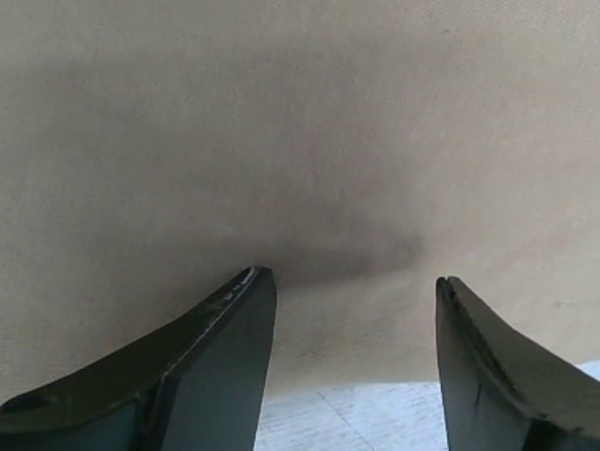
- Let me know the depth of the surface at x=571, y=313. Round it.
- Around 20cm.
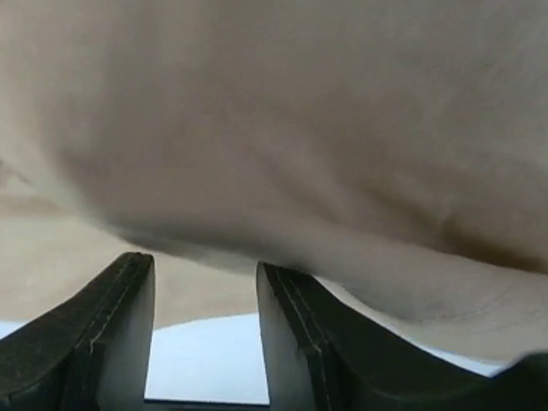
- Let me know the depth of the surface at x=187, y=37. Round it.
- Around 11cm.
